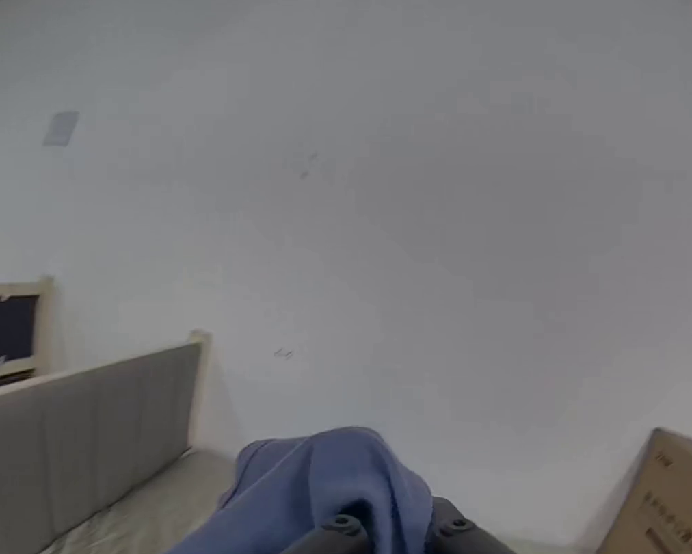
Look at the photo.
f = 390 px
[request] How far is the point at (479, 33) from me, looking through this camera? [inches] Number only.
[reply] 43.8
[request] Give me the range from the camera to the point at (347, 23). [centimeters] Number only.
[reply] 120.4
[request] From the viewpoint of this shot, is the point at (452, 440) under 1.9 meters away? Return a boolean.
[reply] true
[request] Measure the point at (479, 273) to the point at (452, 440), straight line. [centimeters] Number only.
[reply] 51.3
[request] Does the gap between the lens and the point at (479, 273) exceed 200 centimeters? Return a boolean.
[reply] false
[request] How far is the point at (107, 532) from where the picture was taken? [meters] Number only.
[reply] 0.661
